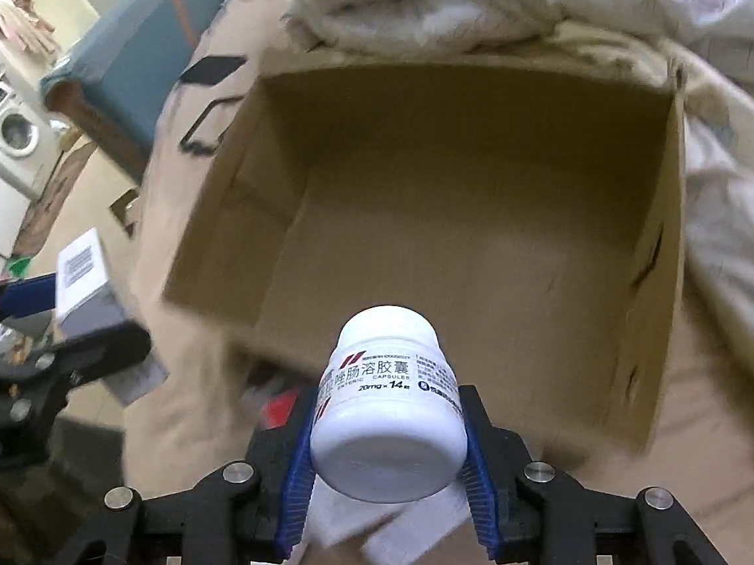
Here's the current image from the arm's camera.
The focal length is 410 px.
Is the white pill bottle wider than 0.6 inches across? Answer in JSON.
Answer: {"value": true}
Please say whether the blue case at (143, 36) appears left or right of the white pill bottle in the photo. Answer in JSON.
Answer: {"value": "left"}
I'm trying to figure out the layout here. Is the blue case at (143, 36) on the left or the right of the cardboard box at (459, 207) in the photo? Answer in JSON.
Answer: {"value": "left"}
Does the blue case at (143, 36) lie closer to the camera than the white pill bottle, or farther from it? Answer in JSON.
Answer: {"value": "farther"}
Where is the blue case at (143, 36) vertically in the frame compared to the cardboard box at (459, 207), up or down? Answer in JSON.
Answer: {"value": "up"}
